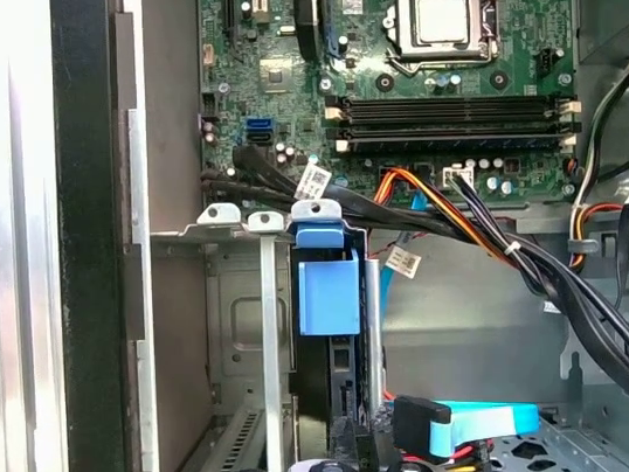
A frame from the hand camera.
From the viewpoint of this photo, the point at x=200, y=2 is 31 cm away.
From where the picture was taken, the point at x=370, y=50 is about 31 cm away.
The distance from the camera to the point at x=292, y=120 is 31 cm.
From the viewpoint of this photo, the point at x=9, y=127 is 33 cm away.
Going straight from the point at x=200, y=2 to the point at x=370, y=50 covers 12 cm.
From the look of it, the point at x=262, y=401 is 31 cm from the camera.
As the crow flies, the point at x=9, y=127 to the point at x=262, y=401 is 26 cm.
